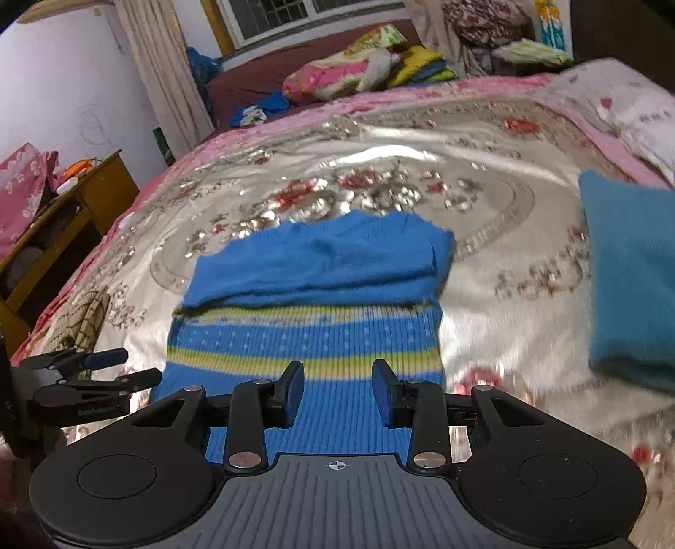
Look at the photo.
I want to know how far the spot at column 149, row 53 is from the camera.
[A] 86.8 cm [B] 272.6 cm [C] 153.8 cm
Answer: C
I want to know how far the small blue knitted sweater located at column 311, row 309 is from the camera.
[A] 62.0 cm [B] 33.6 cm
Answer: B
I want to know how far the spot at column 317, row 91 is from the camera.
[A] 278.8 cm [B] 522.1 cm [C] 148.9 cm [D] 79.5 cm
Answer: C
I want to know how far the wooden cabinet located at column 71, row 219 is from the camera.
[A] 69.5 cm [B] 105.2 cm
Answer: B
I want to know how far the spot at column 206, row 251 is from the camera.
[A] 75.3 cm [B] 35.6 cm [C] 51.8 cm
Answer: C
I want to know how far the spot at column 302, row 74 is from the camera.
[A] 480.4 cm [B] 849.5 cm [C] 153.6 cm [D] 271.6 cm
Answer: C
